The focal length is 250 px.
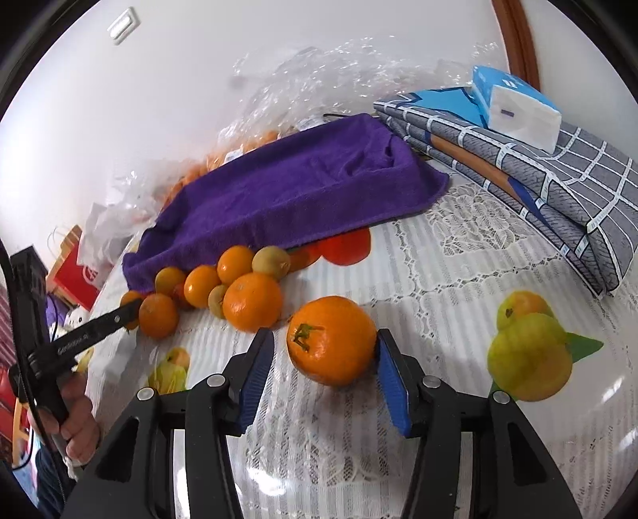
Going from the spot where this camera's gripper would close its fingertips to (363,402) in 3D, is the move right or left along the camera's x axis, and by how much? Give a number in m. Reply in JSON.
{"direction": "right", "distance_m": 0.018}

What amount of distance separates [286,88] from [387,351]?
480 millimetres

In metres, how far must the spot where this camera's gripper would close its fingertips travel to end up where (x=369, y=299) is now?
0.037

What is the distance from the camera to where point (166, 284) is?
198mm

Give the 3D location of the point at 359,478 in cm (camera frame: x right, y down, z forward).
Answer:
(1.6, 9.1, 8.0)

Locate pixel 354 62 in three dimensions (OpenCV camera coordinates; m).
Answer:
(0.057, -0.387, 0.328)

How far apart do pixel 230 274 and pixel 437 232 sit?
155 millimetres

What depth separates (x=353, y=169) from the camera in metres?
0.239

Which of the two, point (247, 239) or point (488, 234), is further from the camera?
point (247, 239)

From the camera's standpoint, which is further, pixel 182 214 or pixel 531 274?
pixel 182 214

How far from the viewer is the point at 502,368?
0.089 meters

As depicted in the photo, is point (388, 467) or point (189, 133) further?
point (189, 133)

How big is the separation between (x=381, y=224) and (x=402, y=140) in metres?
0.090

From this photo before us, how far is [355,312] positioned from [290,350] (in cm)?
3.3

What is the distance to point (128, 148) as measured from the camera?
452mm

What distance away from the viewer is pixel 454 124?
16.4 cm

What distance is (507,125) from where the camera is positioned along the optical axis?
165 millimetres

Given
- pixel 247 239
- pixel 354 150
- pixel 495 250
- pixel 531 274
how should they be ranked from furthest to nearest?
pixel 354 150 → pixel 247 239 → pixel 495 250 → pixel 531 274

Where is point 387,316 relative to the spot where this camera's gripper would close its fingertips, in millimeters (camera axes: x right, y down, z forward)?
(35, -11, 5)

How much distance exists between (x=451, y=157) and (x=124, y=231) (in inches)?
21.94

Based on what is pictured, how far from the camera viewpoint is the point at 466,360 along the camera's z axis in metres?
0.101

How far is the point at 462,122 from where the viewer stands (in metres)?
0.166

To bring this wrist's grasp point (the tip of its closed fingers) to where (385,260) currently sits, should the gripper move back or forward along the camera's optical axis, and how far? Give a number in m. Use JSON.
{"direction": "forward", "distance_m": 0.032}

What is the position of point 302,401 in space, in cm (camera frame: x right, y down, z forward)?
(-1.1, 6.7, 11.6)

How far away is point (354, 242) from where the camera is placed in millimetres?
181

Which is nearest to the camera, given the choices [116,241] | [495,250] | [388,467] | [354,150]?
[388,467]

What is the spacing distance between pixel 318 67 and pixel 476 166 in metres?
0.371
